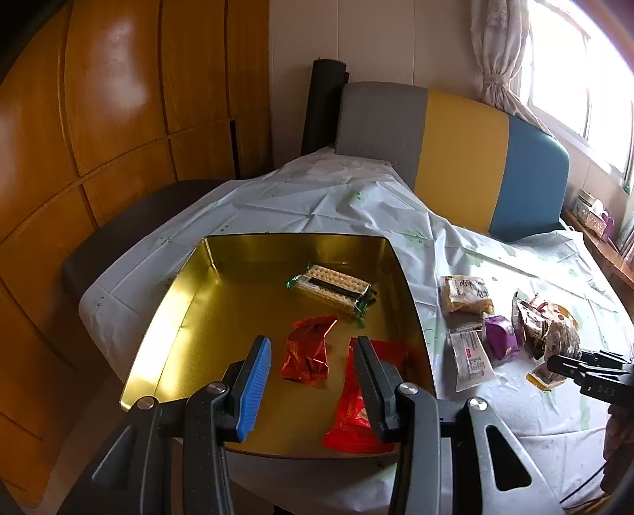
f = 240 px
Estimate the camera's range to the spot at x=263, y=311. Give it in centimetres. Answer in JSON. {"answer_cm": 29.8}
Given the spot at x=320, y=168 and the spot at x=393, y=350, return the one closer to the camera. Answer in JSON. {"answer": "spot at x=393, y=350"}
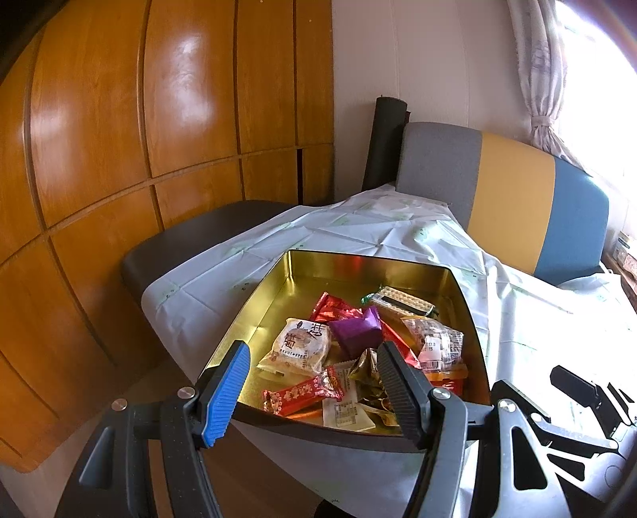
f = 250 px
Estimate the camera's range to the spot at x=259, y=103. Give it in centimetres. Answer in JSON. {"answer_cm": 82.8}
Given the spot at x=299, y=462 and the spot at x=176, y=117, return the one closer to the camera. Answer in JSON. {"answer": "spot at x=299, y=462"}
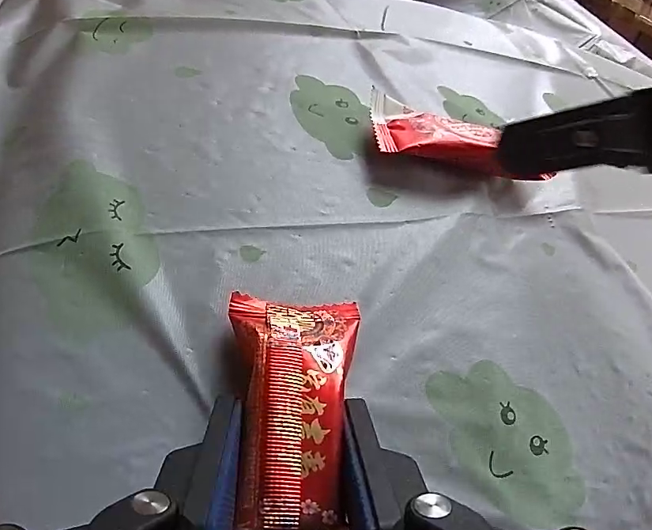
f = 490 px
Estimate the camera's range to the spot at x=570, y=439. Give it in centimetres. Answer in JSON. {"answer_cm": 14.2}
Given the spot at x=240, y=70 and the spot at x=9, y=323, return the one closer to the camera. Answer in JSON. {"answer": "spot at x=9, y=323"}
